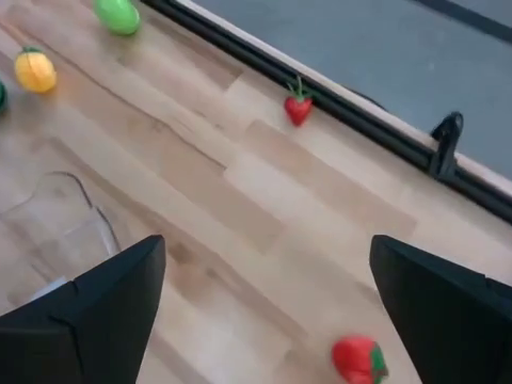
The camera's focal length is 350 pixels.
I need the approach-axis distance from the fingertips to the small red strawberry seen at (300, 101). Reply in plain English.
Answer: Only counting the approach direction, the small red strawberry seen at (300, 101) is forward of the fingertip plane by 31.7 cm.
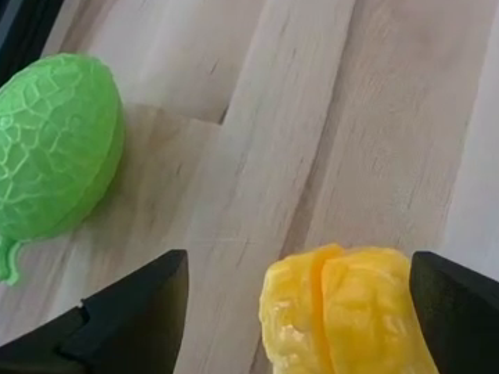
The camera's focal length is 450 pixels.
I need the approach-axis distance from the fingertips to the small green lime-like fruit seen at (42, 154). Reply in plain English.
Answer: Only counting the approach direction, the small green lime-like fruit seen at (42, 154) is forward of the fingertip plane by 3.9 cm.
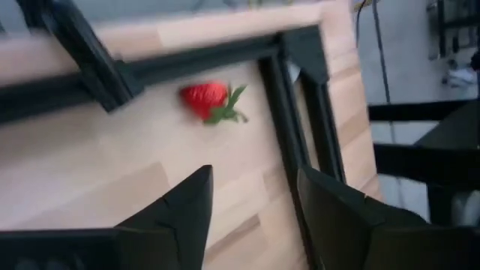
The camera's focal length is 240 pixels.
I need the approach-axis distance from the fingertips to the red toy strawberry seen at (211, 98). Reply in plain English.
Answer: Only counting the approach direction, the red toy strawberry seen at (211, 98) is forward of the fingertip plane by 7.4 cm.
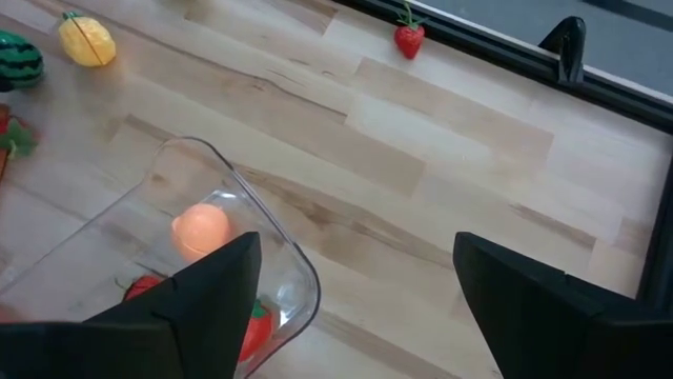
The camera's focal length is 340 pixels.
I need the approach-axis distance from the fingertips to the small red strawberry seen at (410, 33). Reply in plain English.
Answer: Only counting the approach direction, the small red strawberry seen at (410, 33) is forward of the fingertip plane by 30.2 cm.
